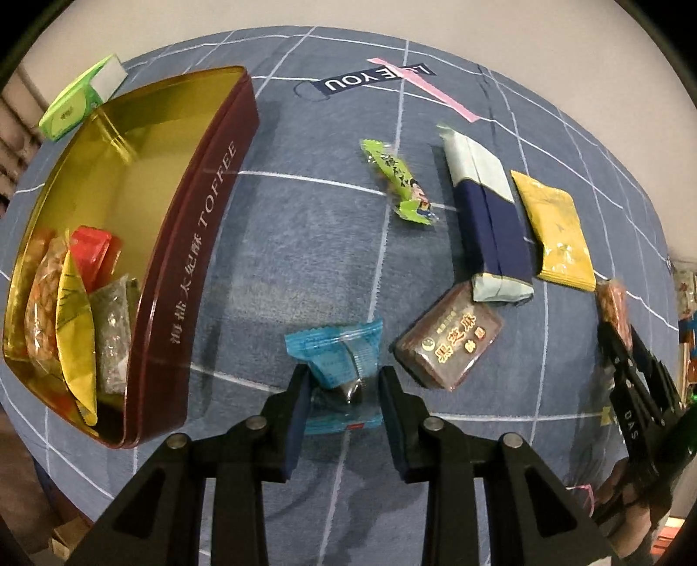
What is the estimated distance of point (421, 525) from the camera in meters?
0.112

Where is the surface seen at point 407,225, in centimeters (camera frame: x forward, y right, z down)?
(15.2, 3.8, -4.5)

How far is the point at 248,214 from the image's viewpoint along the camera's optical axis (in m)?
0.147

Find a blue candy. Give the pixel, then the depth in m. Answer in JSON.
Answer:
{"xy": [335, 361], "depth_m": 0.110}

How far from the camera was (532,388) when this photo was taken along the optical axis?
0.445 feet

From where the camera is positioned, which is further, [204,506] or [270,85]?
[270,85]

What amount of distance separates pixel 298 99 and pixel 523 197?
19.8cm

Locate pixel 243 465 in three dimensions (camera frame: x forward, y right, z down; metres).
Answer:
(0.057, -0.026, 0.043)

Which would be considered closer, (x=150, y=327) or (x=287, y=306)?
(x=150, y=327)

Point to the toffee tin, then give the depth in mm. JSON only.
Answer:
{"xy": [191, 243], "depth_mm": 115}

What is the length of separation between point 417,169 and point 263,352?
152mm

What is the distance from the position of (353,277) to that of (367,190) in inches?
2.32

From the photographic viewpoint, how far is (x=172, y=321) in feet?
0.346

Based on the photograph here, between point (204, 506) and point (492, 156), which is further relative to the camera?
point (492, 156)

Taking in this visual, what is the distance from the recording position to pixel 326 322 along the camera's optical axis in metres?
0.137

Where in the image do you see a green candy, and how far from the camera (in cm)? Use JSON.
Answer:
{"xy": [402, 183], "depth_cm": 14.1}

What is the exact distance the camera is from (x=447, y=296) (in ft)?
0.434

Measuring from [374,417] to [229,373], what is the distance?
0.077 metres

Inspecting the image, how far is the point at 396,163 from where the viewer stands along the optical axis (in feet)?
0.482

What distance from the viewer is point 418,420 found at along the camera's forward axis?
0.261ft
